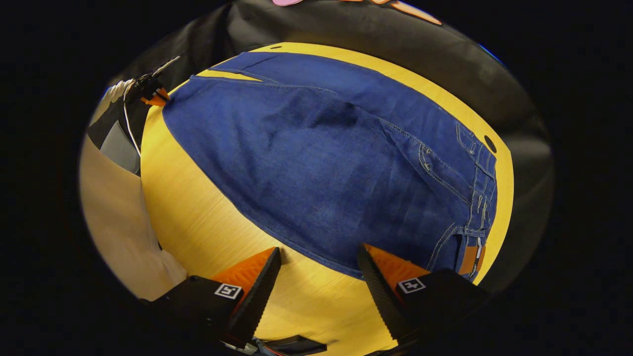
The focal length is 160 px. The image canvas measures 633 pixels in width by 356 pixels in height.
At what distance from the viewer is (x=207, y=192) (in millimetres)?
175

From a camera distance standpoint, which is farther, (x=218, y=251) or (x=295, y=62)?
(x=295, y=62)

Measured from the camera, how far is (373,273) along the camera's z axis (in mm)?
93

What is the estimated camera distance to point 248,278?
0.273 ft

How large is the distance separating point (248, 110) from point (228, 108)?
0.163ft

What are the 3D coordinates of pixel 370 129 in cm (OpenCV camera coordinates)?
(6.8, -7.5, 18.5)

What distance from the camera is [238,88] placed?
23.4 centimetres

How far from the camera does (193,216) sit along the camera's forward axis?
0.546 ft

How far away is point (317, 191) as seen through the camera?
168mm

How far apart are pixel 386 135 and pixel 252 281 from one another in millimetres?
218

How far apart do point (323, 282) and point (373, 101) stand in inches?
11.27

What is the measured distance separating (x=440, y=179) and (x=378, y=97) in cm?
17.5

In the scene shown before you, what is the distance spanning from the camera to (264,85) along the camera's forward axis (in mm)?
230

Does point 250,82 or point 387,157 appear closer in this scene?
point 387,157

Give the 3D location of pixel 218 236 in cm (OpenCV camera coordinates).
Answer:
(-12.0, 7.6, 15.8)

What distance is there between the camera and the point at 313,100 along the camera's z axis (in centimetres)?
18.7

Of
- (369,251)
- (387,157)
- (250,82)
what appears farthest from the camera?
(250,82)
